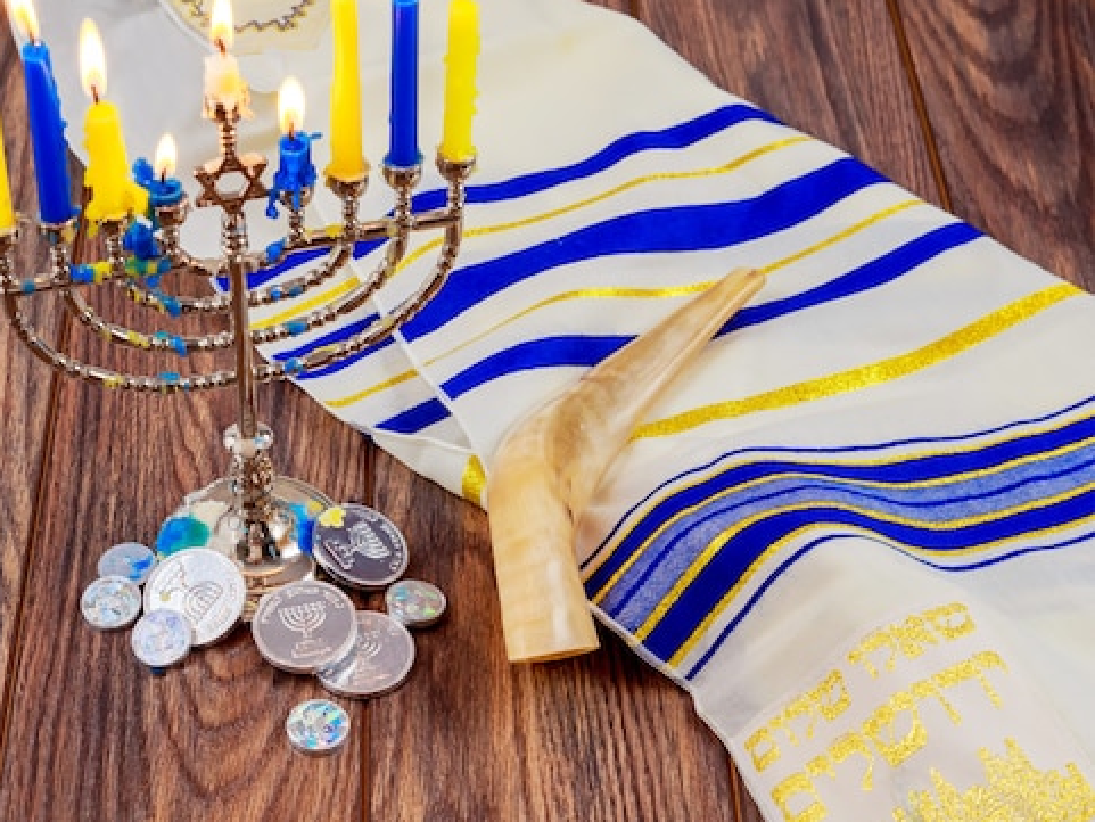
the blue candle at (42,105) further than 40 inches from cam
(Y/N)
N.
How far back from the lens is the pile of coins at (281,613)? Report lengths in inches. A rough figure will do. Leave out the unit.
32
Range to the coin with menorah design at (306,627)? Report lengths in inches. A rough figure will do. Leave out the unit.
32
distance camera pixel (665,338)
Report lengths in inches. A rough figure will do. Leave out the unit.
34
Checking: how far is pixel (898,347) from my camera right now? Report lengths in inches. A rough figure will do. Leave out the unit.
35
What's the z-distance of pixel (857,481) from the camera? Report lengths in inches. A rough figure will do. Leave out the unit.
32
